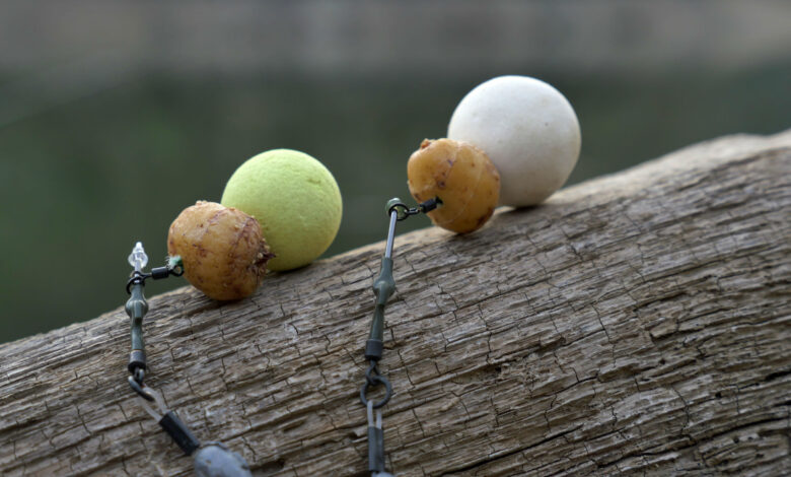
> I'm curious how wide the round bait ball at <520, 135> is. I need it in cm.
1.6 centimetres.
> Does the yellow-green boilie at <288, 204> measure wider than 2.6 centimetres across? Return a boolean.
False
